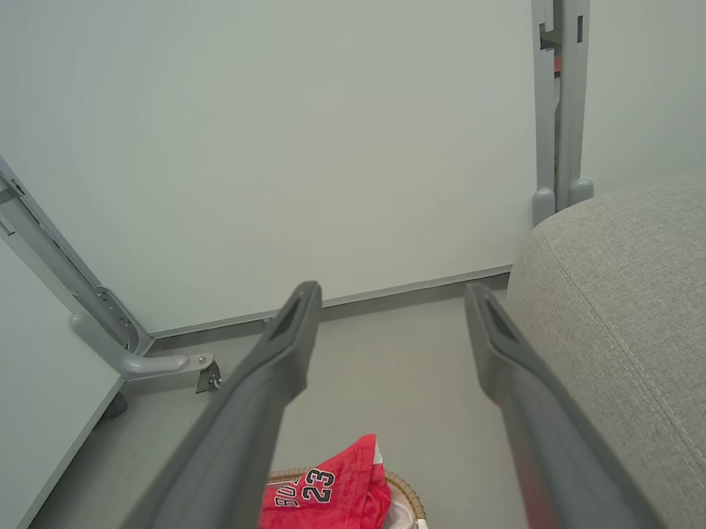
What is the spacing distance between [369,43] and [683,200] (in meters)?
0.48

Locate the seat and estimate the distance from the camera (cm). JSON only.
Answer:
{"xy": [704, 323], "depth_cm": 21.7}

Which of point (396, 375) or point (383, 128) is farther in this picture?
point (396, 375)

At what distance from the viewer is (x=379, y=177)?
69.4 centimetres

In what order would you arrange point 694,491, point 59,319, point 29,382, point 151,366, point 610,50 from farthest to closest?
point 151,366
point 59,319
point 29,382
point 610,50
point 694,491

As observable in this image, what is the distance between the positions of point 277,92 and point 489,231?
0.47 metres

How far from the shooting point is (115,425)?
0.86m

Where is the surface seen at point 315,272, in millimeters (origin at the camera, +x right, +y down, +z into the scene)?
(-81, 19, 817)

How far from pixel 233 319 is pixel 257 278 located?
15.6 centimetres

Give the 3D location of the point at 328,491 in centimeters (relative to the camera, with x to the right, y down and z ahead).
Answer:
(-2.9, 26.5, 39.8)

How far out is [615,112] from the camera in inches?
23.08

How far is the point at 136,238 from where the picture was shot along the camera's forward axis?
82.3 cm

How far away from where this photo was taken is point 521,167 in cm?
65.4

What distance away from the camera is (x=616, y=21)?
52.0cm

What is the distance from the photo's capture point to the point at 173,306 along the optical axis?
921 mm

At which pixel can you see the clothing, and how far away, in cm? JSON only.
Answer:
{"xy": [326, 489], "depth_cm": 39.8}

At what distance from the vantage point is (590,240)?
338 millimetres

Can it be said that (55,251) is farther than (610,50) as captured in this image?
Yes

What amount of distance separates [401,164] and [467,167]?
12.3 centimetres
